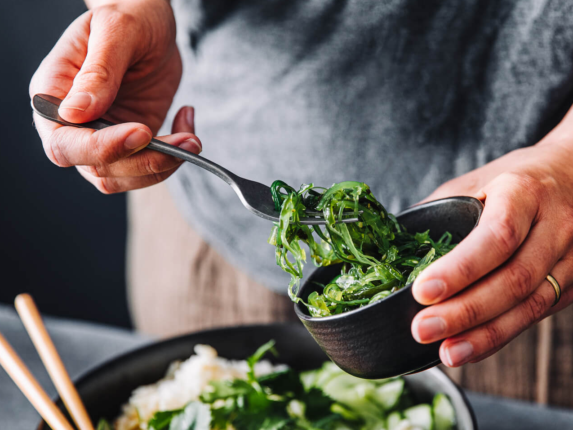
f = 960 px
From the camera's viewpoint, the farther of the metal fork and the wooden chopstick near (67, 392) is the wooden chopstick.
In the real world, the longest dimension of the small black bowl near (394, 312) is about 8.8 centimetres.
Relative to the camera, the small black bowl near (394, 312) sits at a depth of 39.1 centimetres.
